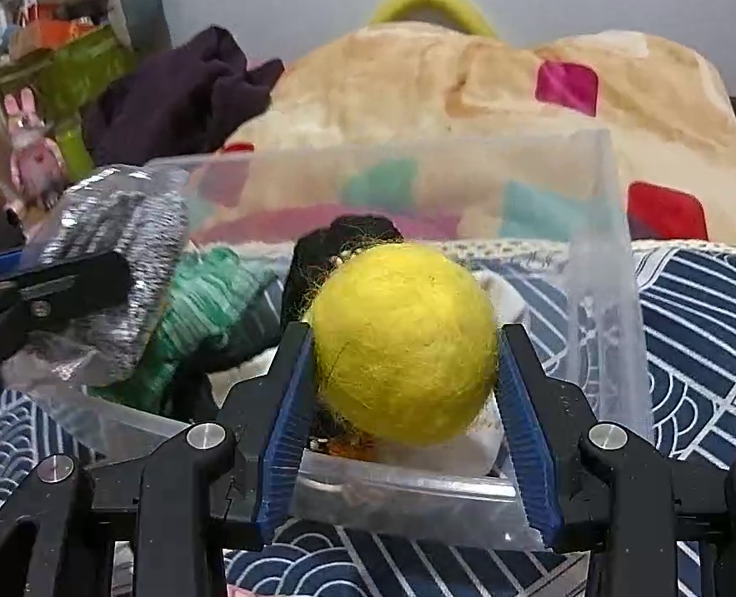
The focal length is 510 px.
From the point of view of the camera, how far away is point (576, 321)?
0.732 ft

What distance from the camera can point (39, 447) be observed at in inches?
9.44

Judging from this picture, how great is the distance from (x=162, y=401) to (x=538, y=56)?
0.63 metres

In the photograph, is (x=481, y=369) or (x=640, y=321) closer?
(x=481, y=369)

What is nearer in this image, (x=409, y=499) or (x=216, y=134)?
(x=409, y=499)

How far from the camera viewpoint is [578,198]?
224mm

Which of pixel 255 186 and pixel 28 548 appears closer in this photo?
pixel 28 548

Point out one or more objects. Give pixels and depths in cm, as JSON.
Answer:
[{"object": "yellow felt ball", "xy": [404, 342], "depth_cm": 10.5}]

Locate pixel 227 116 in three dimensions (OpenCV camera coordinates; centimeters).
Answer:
(-20.2, -25.0, 67.7)

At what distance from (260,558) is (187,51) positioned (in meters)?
0.77

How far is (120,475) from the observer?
3.07 inches

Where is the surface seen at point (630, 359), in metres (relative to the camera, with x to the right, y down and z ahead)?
(0.068, 0.018, 0.122)

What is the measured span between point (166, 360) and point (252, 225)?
98mm

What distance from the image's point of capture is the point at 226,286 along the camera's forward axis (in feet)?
0.81

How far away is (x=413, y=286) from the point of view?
0.11 m

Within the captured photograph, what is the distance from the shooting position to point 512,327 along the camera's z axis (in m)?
0.11

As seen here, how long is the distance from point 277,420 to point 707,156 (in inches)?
24.58

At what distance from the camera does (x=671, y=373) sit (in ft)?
0.61
